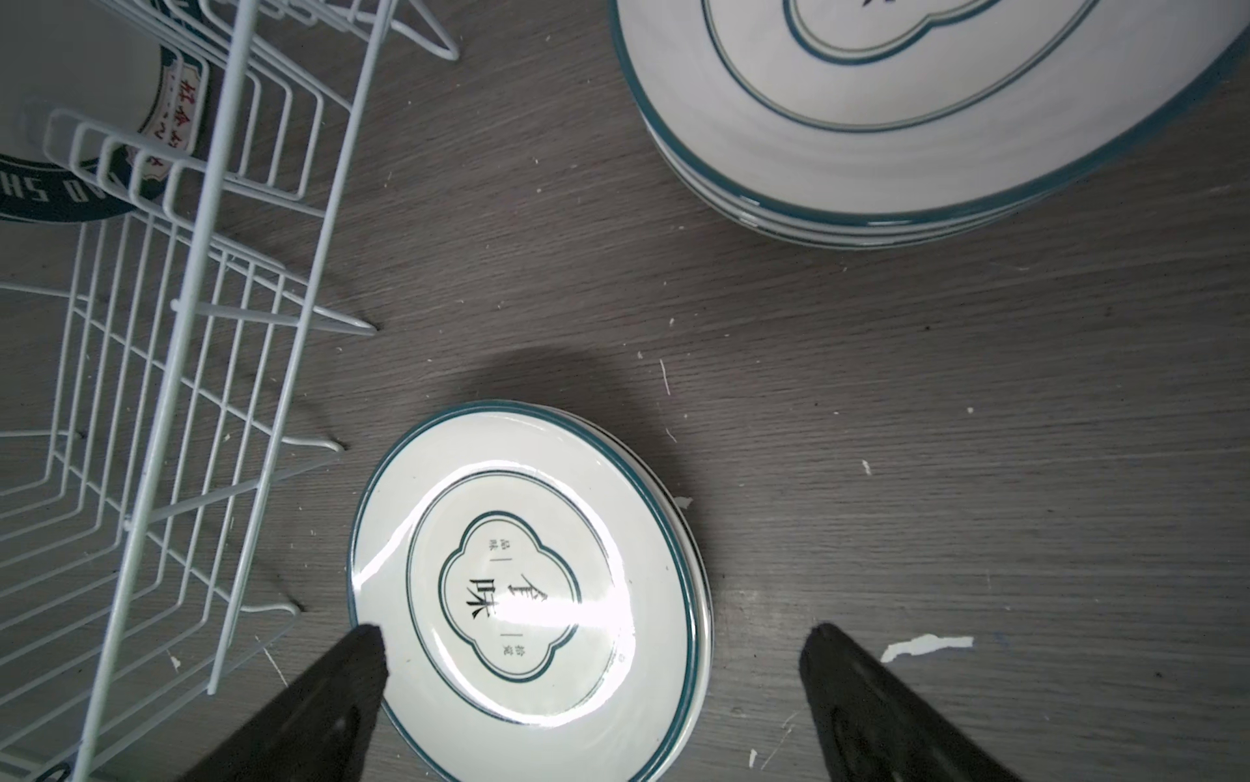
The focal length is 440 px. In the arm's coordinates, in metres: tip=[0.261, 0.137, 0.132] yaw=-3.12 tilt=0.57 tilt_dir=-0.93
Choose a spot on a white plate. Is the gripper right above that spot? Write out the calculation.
White plate: pixel (527, 579)
Going straight down, the gripper lands at: (679, 530)
Error right in the image ≈ -0.069 m
Error up in the image ≈ -0.029 m
Image right, in the arm's axes = (cos(yaw), sin(yaw)) = (cos(-3.12), sin(-3.12)) = (-1.000, -0.022)
Image up, in the arm's axes = (-sin(yaw), cos(yaw)) = (0.022, -1.000)
Move = error right * image right + error up * image up = -0.069 * (-1.000, -0.022) + (-0.029) * (0.022, -1.000) = (0.068, 0.031) m
Goal = tip + move = (0.261, 0.137) + (0.068, 0.031) = (0.329, 0.168) m
Length of the move = sqrt(0.068^2 + 0.031^2) = 0.075 m
Lined up (within 0.02 m)? 0.075 >= 0.02, so no
